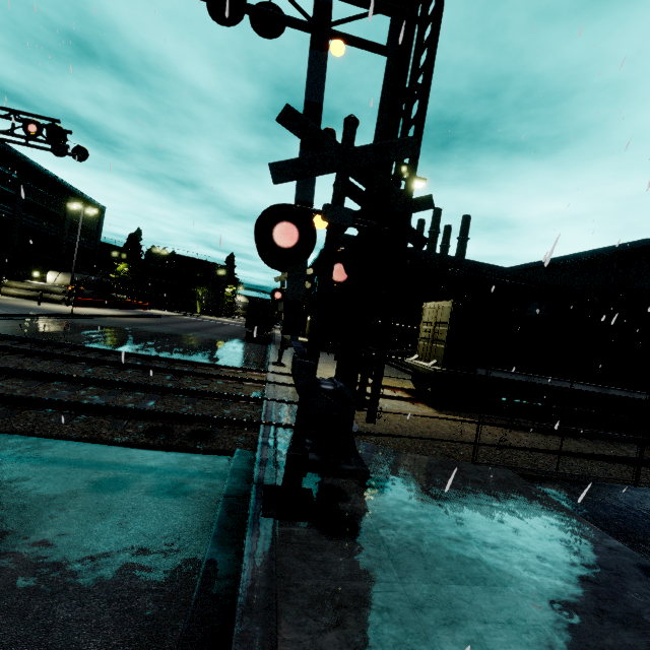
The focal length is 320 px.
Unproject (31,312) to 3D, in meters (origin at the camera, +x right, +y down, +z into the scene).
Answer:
(-19.81, -0.86, 21.97)

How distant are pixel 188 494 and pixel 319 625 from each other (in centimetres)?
274

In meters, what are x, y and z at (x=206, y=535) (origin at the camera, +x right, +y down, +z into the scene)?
(-1.40, 2.50, 3.86)

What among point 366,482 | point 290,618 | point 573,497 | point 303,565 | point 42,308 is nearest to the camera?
point 290,618

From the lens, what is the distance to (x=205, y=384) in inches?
422

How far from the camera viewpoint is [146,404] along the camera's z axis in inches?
306

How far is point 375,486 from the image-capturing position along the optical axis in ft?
17.0

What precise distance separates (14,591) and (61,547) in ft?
1.77

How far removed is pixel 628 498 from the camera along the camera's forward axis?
686 cm

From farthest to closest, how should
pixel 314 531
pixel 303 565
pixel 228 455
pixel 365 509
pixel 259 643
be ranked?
1. pixel 228 455
2. pixel 365 509
3. pixel 314 531
4. pixel 303 565
5. pixel 259 643

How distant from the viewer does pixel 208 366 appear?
43.2ft

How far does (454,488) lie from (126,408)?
6.48m

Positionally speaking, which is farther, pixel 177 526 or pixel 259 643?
pixel 177 526

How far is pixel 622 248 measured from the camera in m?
33.5

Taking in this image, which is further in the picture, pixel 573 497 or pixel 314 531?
pixel 573 497

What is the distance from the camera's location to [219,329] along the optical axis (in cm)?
3881

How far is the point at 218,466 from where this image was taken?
5.56m

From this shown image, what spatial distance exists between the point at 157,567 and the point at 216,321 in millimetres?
57653

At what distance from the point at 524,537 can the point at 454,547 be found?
126 cm

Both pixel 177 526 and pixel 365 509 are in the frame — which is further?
pixel 365 509

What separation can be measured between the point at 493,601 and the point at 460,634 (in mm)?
657

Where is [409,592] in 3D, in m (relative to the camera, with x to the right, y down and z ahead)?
(0.82, 2.60, 3.16)

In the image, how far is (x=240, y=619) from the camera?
257cm
